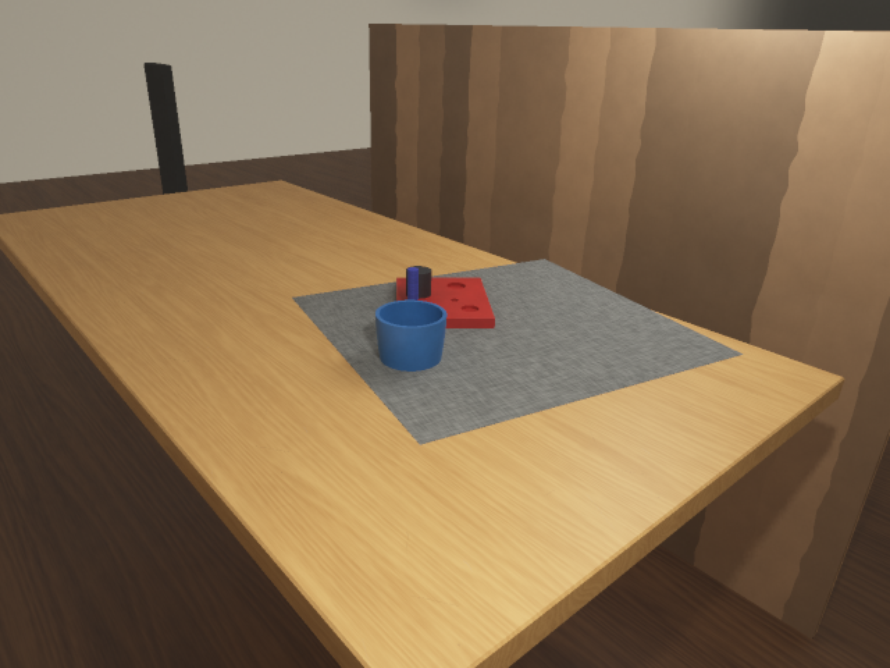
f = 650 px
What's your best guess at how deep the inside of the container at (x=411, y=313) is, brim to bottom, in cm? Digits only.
5.1
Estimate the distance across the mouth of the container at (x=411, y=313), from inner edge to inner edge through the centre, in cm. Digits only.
7.2
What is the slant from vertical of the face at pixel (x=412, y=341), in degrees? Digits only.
4
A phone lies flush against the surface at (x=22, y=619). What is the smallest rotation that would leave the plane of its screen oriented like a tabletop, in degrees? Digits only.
0
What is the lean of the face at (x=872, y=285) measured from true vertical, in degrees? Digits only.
0
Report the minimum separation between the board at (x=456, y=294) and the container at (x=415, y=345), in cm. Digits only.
4.3
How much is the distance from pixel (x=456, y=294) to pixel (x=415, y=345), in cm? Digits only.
21.6
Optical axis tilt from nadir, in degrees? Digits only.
65
